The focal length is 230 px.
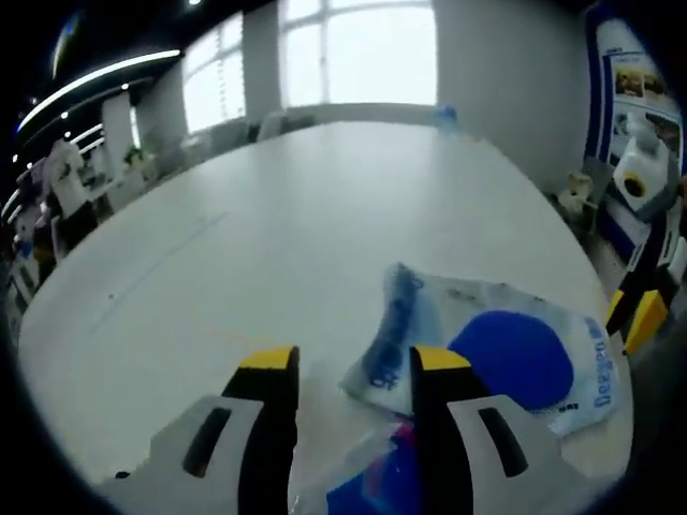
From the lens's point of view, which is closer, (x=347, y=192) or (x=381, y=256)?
(x=381, y=256)

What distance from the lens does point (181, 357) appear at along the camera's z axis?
0.407 feet

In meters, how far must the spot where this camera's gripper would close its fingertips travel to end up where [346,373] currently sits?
0.025

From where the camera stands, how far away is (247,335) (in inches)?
5.82

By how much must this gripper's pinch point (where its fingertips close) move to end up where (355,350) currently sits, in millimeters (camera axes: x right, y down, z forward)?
(5, 14, 16)

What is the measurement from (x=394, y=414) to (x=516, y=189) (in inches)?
19.75

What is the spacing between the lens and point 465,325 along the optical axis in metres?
0.136

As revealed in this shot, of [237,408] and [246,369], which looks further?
[246,369]

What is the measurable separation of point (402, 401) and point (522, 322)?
10.8cm

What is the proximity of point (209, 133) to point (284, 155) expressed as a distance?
6.177ft

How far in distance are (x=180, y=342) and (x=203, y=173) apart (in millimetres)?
670

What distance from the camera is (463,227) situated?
25.9cm

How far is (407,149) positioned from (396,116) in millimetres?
1617

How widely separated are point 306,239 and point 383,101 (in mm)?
2201

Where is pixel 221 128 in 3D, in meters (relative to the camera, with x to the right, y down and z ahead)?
(-1.347, -1.272, 1.807)

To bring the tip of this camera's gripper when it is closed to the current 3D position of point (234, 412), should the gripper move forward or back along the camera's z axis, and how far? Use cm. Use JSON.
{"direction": "back", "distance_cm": 7.2}

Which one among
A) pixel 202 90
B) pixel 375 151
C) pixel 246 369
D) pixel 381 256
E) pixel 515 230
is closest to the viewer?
pixel 246 369

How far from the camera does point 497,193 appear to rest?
1.189ft

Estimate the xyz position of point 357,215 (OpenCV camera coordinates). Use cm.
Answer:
(0.7, -4.7, 29.1)

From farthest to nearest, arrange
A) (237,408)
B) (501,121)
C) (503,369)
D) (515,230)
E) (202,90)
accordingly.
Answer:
1. (202,90)
2. (501,121)
3. (515,230)
4. (503,369)
5. (237,408)

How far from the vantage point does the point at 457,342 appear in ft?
0.412

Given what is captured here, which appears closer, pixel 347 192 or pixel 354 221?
pixel 354 221

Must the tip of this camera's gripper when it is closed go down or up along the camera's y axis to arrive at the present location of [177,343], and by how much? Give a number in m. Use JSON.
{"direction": "down", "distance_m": 0.024}

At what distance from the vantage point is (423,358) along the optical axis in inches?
3.47

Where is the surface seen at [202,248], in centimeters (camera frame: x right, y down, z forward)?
(-19.0, -0.4, 24.3)

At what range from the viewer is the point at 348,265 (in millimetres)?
210

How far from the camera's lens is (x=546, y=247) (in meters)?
0.221
